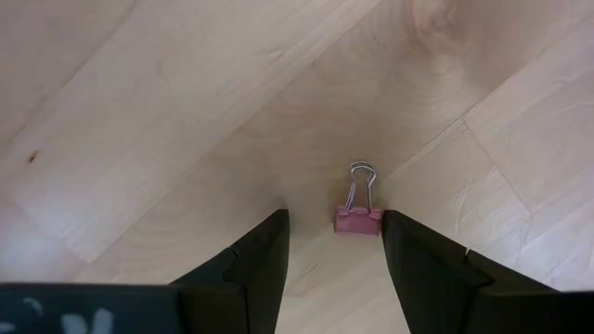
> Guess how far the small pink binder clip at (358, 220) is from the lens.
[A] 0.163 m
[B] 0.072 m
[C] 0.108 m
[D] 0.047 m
C
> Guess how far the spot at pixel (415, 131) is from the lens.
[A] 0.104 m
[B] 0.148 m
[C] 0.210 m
A
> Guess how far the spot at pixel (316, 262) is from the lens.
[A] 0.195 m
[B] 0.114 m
B
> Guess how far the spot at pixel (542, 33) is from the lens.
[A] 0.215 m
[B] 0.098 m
B
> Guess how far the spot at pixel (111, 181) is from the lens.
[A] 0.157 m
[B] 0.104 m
B
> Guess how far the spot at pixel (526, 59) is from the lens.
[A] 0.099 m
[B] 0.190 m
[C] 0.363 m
A
